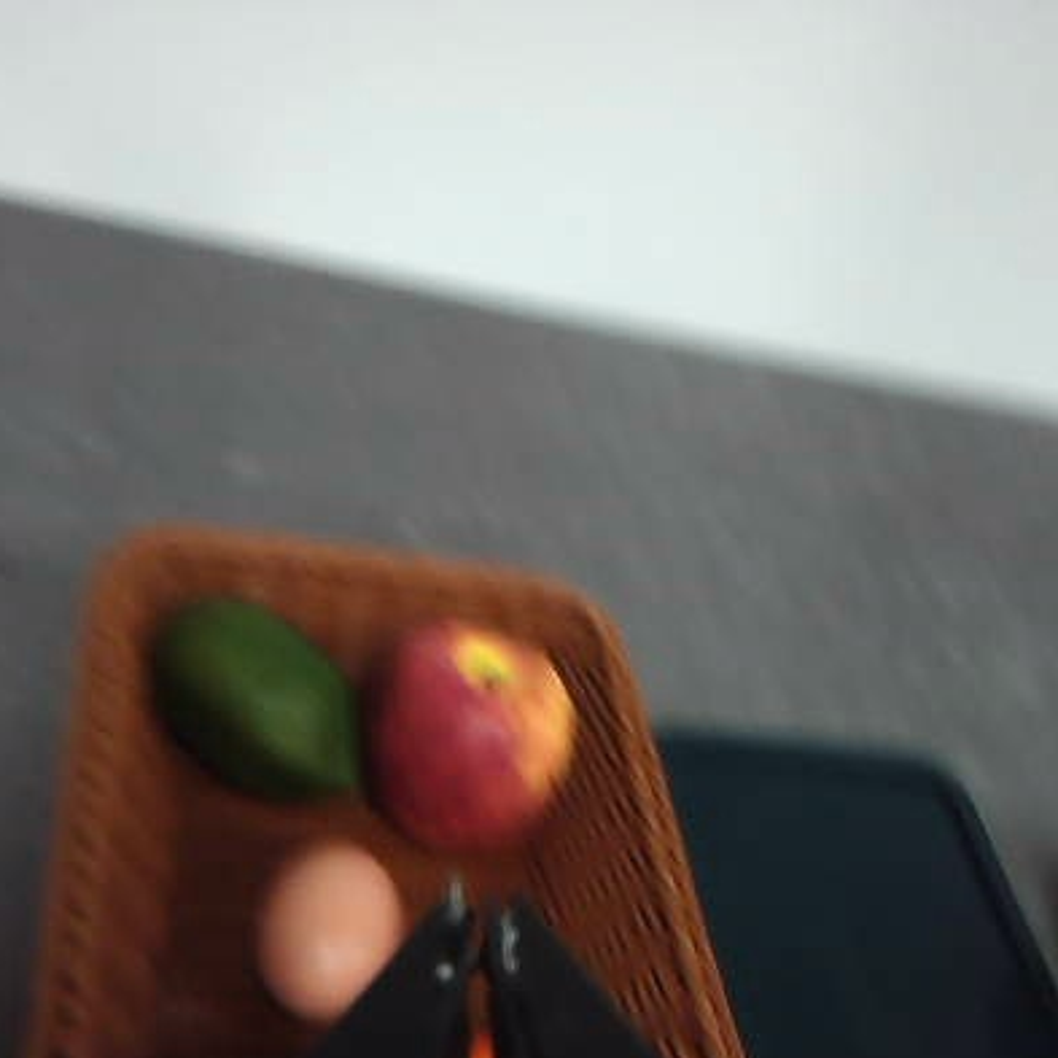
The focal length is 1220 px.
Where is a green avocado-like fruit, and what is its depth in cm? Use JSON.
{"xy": [257, 701], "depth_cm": 40.4}
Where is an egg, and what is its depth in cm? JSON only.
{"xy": [329, 913], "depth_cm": 37.1}
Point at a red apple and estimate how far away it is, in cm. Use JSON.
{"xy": [472, 720], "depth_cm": 40.2}
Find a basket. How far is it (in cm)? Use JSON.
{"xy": [154, 1037], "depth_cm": 36.5}
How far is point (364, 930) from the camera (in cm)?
37.2
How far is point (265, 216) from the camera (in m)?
0.692
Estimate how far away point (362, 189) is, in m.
0.688
